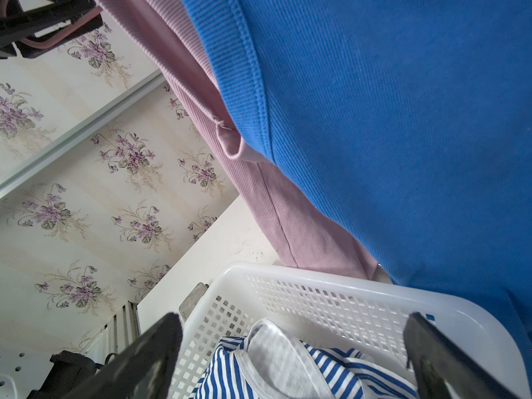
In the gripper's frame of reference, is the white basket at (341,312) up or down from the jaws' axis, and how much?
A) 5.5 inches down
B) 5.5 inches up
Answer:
A
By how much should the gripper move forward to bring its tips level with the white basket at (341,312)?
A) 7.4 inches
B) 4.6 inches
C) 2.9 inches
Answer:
B
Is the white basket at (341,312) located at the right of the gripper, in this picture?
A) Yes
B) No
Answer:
A
